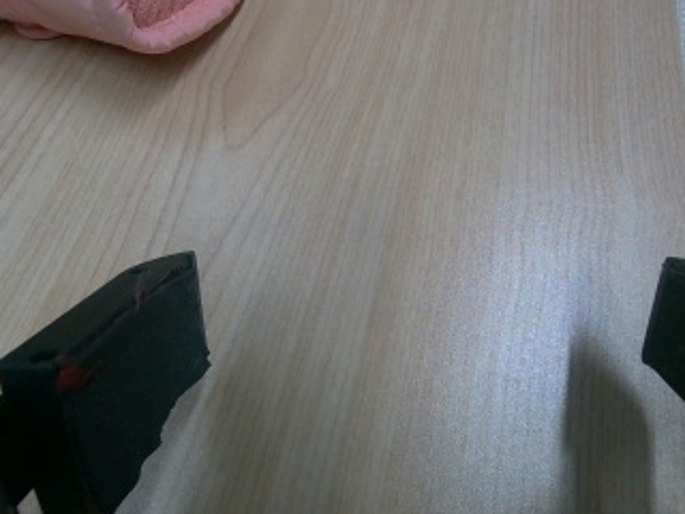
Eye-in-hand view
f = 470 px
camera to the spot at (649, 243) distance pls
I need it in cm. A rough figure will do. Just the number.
11
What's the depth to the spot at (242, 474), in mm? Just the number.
95
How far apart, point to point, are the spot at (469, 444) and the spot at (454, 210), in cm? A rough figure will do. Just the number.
6
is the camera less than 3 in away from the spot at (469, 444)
no
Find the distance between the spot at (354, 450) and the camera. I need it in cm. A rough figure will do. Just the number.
10
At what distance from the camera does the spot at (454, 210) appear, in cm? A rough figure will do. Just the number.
12
